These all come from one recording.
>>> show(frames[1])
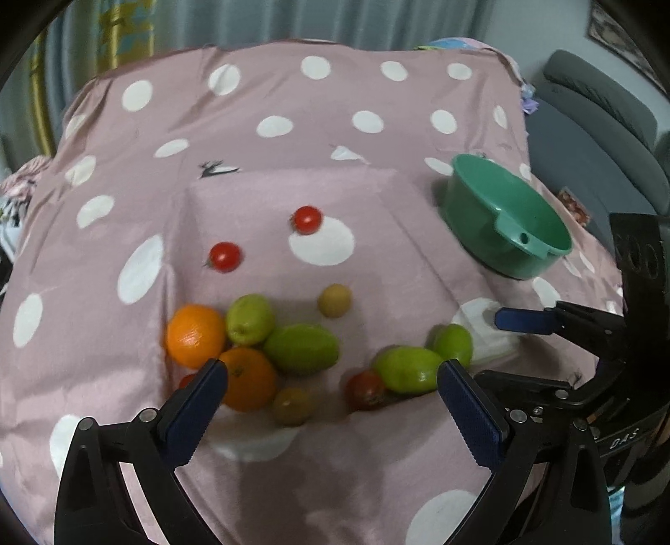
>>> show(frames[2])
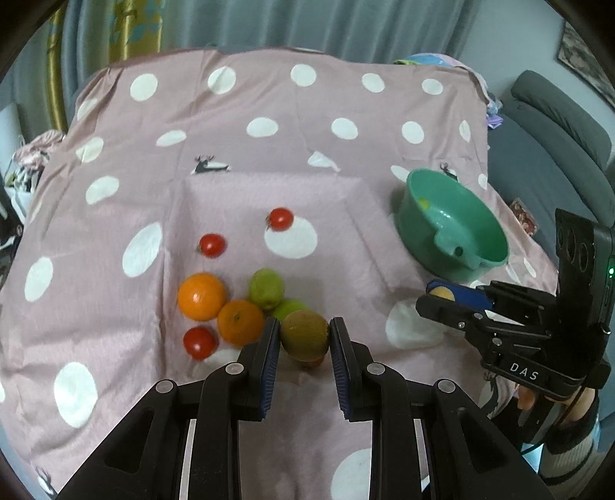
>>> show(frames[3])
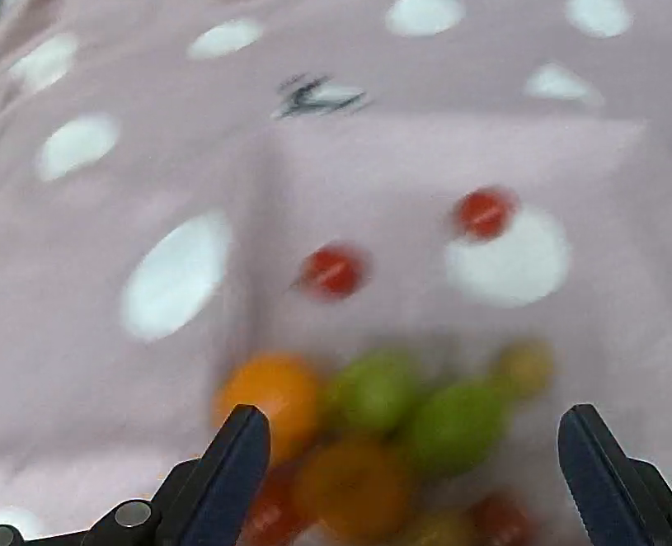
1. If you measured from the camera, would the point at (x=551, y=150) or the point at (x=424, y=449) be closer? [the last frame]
The point at (x=424, y=449).
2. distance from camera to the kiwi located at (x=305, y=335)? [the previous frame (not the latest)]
10.3 cm.
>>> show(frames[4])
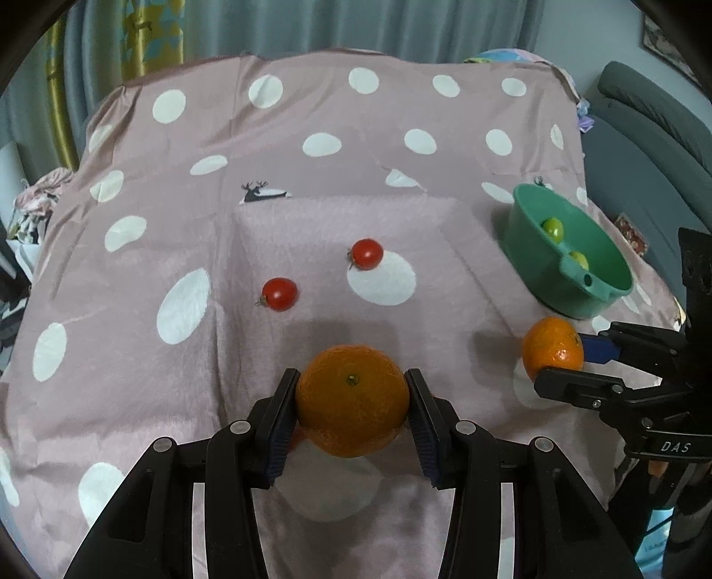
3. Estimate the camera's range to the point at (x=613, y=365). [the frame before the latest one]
22.4 cm.
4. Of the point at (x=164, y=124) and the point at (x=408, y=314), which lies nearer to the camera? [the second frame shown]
The point at (x=408, y=314).
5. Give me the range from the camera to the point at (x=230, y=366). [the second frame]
7.8 cm.
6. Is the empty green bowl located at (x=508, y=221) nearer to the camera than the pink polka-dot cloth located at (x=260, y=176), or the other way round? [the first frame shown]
The empty green bowl.
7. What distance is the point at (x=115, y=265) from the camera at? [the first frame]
19.9 cm.
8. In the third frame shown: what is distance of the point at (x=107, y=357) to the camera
24.7 cm.
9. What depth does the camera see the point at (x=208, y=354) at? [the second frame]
18.5 cm.
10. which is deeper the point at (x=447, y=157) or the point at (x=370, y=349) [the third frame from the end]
The point at (x=447, y=157).
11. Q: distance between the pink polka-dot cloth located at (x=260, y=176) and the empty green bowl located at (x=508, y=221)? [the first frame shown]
27.8 cm.
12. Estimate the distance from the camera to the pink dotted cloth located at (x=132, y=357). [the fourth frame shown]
17.5 cm.
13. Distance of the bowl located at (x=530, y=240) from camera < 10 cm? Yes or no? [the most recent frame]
No.
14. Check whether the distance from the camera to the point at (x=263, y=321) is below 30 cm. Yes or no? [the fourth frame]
Yes.
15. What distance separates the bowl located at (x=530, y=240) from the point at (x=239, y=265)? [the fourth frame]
29.2 cm.
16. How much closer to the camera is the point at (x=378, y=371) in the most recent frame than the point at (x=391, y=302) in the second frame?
15.5 cm.
